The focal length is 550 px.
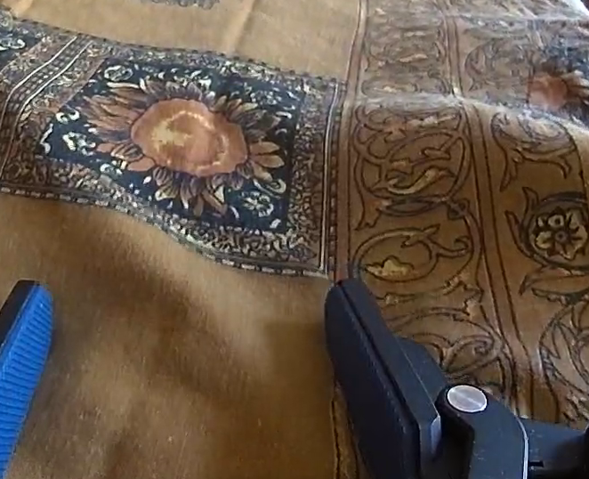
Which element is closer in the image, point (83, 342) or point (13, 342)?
point (13, 342)

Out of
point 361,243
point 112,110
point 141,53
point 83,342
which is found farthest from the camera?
point 141,53

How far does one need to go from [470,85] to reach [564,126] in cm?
5.4

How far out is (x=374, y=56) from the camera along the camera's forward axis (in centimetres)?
20.2

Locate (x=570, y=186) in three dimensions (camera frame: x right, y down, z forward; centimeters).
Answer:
(7.3, -1.1, 13.1)

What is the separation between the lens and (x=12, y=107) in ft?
0.502

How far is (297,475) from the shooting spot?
99 millimetres

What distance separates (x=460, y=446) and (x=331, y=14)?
195 mm

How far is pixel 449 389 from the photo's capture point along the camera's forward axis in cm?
8.4

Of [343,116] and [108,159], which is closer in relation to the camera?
[108,159]

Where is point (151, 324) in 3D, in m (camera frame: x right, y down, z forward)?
(-0.031, 0.019, 0.119)

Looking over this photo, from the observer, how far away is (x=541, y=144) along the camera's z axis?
13.9 centimetres

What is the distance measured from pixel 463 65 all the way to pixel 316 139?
7.6cm

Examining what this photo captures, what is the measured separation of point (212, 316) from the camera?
4.77 inches

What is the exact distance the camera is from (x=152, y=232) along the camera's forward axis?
0.433ft

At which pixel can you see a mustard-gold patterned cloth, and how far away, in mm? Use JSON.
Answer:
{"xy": [184, 140], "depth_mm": 158}

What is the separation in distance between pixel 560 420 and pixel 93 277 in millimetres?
108

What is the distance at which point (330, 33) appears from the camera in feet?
0.697
